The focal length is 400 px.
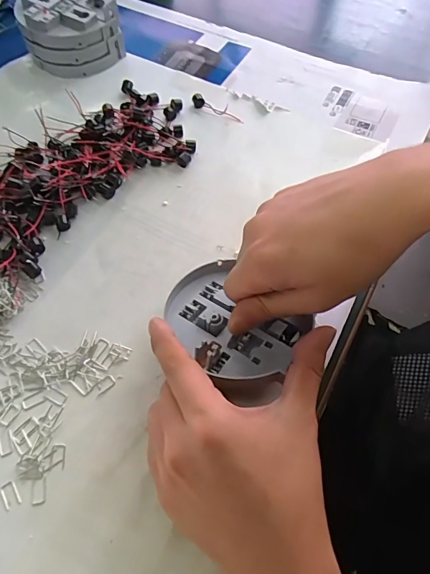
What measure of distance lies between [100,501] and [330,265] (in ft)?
0.662

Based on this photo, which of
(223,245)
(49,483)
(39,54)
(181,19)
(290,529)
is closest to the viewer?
(290,529)

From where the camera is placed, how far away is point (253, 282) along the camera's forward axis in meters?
0.239

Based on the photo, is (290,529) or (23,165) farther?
(23,165)

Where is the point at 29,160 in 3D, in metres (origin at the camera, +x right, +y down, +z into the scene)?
(-0.176, -0.119, 0.382)

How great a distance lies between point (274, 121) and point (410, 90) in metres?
0.159

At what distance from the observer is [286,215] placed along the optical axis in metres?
0.235

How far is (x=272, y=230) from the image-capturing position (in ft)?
0.760

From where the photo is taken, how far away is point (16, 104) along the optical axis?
427mm

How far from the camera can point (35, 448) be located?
0.879ft

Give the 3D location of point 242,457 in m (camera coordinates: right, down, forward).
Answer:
(0.014, 0.085, 0.203)

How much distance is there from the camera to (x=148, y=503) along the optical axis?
252 mm

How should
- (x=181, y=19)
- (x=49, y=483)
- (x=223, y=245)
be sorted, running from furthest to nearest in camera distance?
(x=181, y=19)
(x=223, y=245)
(x=49, y=483)

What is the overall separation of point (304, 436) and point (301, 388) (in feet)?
0.087

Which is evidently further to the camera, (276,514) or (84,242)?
(84,242)

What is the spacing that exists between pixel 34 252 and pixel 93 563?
0.752 feet

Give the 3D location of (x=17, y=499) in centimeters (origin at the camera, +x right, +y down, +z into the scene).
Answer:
(-12.4, 13.4, 25.4)

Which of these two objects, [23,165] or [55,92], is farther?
[55,92]

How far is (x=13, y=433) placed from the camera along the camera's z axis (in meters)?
0.273

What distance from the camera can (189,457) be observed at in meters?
0.208

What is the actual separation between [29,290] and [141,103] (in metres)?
0.229

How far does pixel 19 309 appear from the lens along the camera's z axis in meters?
0.314

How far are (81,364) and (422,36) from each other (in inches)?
21.81
